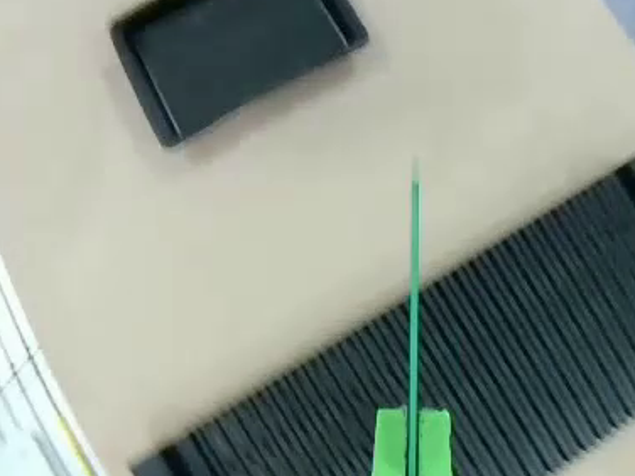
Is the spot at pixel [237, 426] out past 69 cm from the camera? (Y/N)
N

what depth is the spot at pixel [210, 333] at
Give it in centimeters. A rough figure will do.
48

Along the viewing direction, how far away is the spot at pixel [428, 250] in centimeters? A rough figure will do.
47

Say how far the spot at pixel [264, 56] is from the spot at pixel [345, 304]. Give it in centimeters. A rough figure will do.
22

